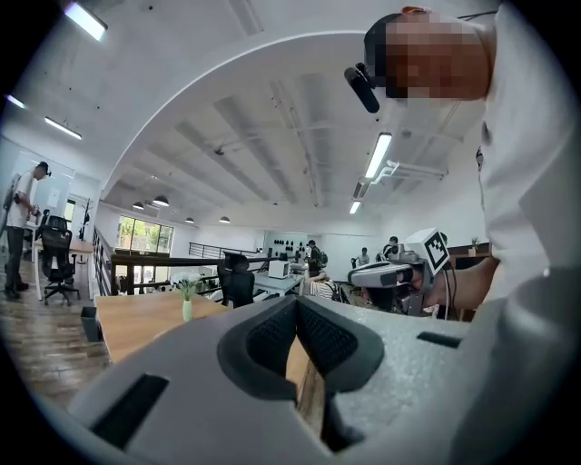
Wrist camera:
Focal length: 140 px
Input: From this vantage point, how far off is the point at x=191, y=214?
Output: about 6.494 m
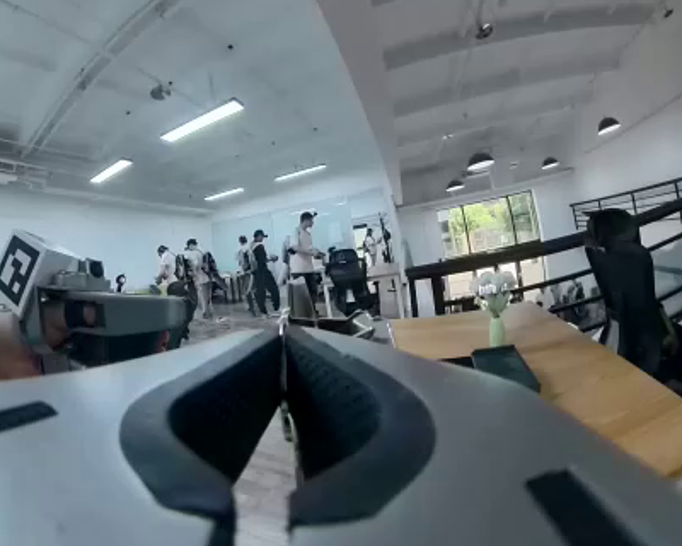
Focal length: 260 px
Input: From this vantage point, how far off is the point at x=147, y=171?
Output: about 4.428 m
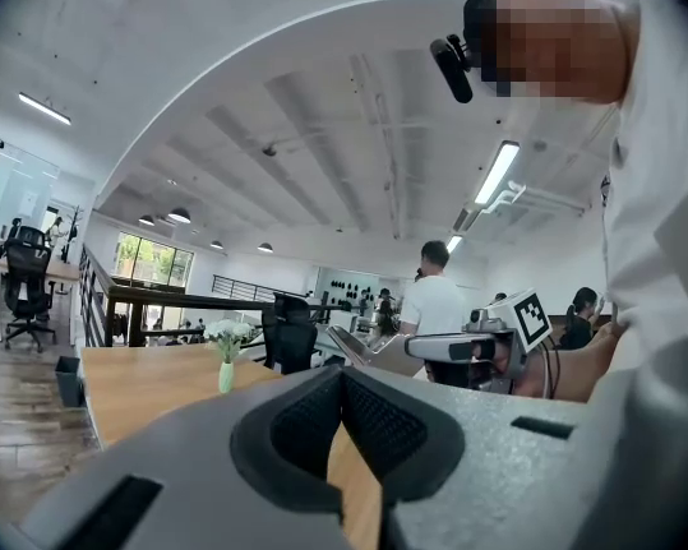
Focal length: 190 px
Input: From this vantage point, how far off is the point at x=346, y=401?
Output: about 0.098 m
